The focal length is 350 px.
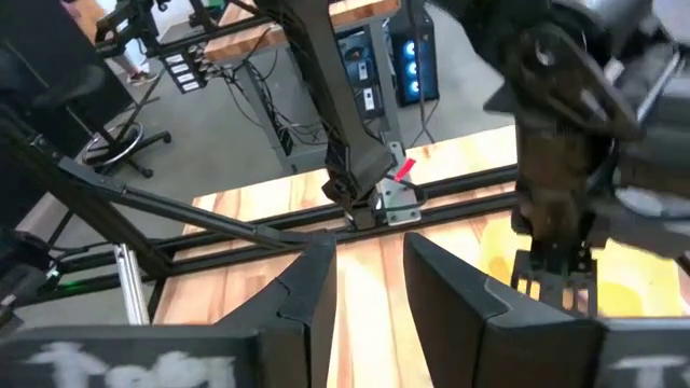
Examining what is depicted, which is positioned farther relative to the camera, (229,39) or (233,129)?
(233,129)

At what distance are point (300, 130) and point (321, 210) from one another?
1276 millimetres

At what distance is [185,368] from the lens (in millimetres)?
36

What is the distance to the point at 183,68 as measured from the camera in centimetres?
149.6

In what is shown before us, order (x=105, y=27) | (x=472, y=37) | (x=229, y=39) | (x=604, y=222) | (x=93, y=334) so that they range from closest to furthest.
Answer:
1. (x=93, y=334)
2. (x=472, y=37)
3. (x=604, y=222)
4. (x=105, y=27)
5. (x=229, y=39)

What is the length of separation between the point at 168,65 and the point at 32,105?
1436 mm

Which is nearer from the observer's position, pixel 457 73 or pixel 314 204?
pixel 314 204

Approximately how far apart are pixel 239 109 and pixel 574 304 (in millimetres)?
2667

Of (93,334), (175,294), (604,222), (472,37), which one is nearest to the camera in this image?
(93,334)

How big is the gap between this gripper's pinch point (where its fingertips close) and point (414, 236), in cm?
1.3

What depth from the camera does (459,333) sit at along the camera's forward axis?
2.78 inches

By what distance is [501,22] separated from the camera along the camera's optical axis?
0.608 ft

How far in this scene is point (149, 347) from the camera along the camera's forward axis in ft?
0.115

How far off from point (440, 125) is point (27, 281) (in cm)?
186.8

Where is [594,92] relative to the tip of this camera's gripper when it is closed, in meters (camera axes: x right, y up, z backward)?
(0.117, 0.068, -0.066)

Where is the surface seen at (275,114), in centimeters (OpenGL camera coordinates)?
(-31.3, 35.6, -164.1)

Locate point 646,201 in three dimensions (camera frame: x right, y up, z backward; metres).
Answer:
(0.186, -0.006, -0.212)

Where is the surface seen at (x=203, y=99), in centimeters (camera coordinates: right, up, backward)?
(-118.1, 77.4, -296.9)

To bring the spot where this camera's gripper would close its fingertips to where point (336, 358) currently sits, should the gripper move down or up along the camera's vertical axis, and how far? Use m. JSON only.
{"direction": "down", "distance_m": 0.193}

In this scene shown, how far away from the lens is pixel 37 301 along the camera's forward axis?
622 millimetres

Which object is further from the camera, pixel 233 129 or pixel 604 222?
pixel 233 129

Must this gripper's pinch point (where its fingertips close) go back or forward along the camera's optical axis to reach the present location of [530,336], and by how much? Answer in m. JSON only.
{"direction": "back", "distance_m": 0.060}

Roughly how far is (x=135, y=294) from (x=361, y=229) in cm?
36.0

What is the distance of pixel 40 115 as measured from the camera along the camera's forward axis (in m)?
2.431

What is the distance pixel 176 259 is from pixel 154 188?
1.880m

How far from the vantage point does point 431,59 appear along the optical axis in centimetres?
199.1

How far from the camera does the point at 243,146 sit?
2309 mm
